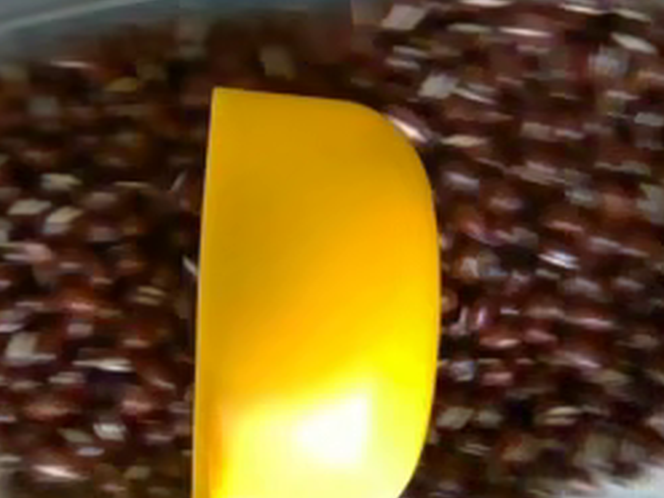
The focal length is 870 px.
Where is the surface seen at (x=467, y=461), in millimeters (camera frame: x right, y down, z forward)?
(24, 38, 159)

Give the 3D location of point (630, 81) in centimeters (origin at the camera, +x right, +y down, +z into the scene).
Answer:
(4.8, -2.7, 15.2)

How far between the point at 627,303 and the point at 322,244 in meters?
0.077

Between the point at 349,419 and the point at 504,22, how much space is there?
0.252 feet

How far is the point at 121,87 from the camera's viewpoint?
14.2cm

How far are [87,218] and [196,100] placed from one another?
0.088 feet

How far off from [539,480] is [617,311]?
33 millimetres

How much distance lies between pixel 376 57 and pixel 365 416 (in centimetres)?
6.6

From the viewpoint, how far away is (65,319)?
14.5 centimetres

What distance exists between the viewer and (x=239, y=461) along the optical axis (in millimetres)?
98

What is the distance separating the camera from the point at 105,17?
179mm

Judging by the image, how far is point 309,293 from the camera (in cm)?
10.1

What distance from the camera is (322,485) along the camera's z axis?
103mm

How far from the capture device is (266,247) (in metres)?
0.101

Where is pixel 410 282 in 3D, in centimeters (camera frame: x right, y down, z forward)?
(0.9, 0.4, 10.7)

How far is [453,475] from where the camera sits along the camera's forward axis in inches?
6.27

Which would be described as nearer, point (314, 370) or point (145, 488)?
point (314, 370)

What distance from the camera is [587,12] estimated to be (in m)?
0.149

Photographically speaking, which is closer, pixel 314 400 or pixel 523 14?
pixel 314 400

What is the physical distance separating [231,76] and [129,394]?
2.25 inches
